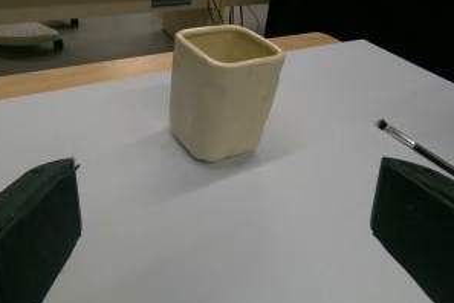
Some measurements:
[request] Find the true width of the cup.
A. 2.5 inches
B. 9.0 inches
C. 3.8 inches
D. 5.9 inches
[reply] C.
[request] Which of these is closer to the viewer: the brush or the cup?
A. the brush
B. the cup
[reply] B.
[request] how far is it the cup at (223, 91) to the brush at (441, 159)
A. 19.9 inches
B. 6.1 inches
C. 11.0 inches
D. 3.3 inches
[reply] C.
